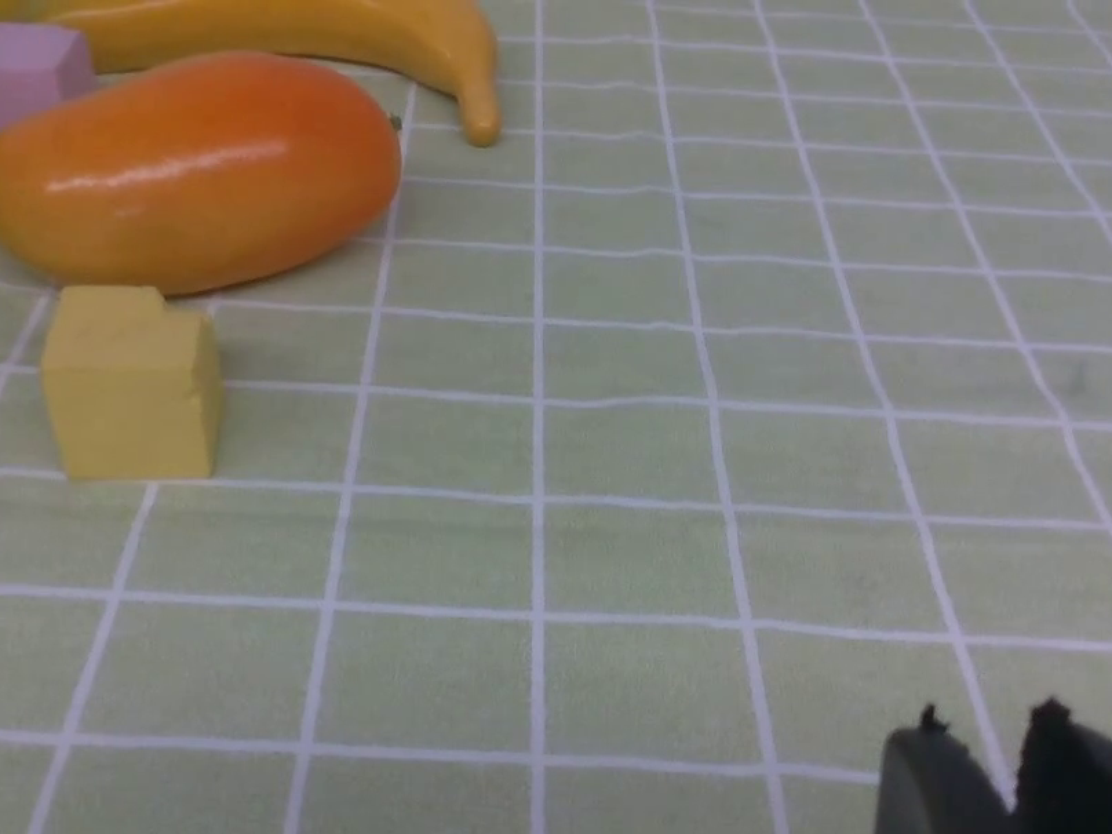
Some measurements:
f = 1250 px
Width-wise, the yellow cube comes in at 0.045 meters.
